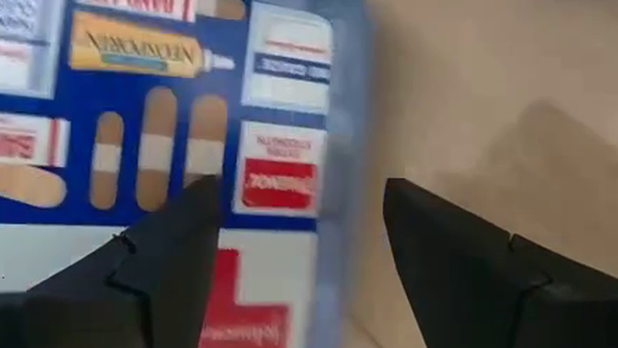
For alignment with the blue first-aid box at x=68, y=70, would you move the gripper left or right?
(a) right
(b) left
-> (b) left
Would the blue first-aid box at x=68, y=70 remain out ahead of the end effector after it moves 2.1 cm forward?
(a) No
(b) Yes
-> (a) No
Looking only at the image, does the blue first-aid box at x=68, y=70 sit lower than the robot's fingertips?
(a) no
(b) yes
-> (a) no
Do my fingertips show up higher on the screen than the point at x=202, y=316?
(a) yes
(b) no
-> (a) yes
